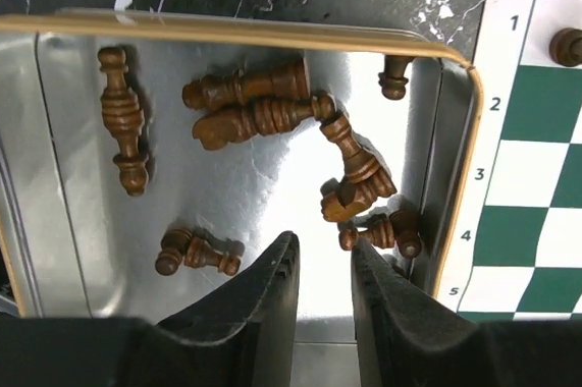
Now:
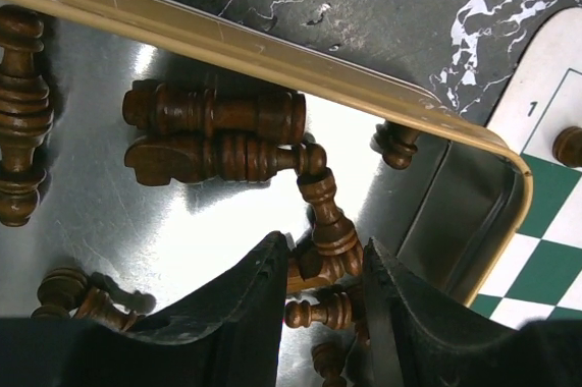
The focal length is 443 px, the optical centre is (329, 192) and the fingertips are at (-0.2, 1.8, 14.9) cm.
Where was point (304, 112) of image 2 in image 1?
[303, 71]
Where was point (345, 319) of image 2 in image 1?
[389, 238]
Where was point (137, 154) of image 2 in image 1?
[198, 128]
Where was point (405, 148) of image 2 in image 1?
[395, 81]
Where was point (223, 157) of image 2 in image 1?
[256, 118]
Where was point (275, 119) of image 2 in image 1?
[284, 81]
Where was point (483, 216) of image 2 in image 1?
[464, 124]
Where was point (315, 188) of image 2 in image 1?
[332, 129]
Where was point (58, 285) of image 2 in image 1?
[172, 237]
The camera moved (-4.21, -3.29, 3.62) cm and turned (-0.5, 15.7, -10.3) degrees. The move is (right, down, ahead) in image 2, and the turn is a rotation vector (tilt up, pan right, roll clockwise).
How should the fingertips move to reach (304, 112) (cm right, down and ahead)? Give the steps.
In image 1: (303, 71)
Lens distortion: small
With the camera's turn undone = (303, 71) rotated by (0.5, -15.7, 10.3) degrees = (201, 47)
Shift in x = 201 - 304 = -103 px
Pixels from centre = 201 - 329 = -128 px
Depth = (focal length * move right - pixels from centre * move ahead) / shift = (443 * (-4.21) - (-128) * 3.62) / (-103) = (-1865.03 - (-463.36)) / (-103) = -1401.67 / (-103) = 13.6 cm
Right of the camera = (x - centre x) * depth / focal length = (304 - 329) * 13.6 / 443 = -0.8 cm
Down from the camera = (y - centre y) * depth / focal length = (112 - 192) * 13.6 / 443 = -2.5 cm
Offset = (right, down, depth) - fingertips = (-0.8, -2.5, 13.6) - (-0.2, 1.8, 14.9) = (-0.6, -4.3, -1.3) cm
Would closing now pinch that exact spot? no
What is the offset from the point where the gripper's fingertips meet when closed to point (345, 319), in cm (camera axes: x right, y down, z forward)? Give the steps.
In image 1: (389, 238)
Lens distortion: small
With the camera's turn undone = (389, 238) rotated by (0.5, -15.7, 10.3) degrees = (259, 233)
Shift in x = 259 - 345 = -86 px
Pixels from centre = 259 - 329 = -70 px
Depth = (focal length * move right - pixels from centre * move ahead) / shift = (443 * (-4.21) - (-70) * 3.62) / (-86) = (-1865.03 - (-253.4)) / (-86) = -1611.63 / (-86) = 18.7 cm
Right of the camera = (x - centre x) * depth / focal length = (345 - 329) * 18.7 / 443 = 0.7 cm
Down from the camera = (y - centre y) * depth / focal length = (319 - 192) * 18.7 / 443 = 5.4 cm
Offset = (right, down, depth) - fingertips = (0.7, 5.4, 18.7) - (-0.2, 1.8, 14.9) = (0.9, 3.6, 3.8) cm
Would closing now pinch that exact spot? no
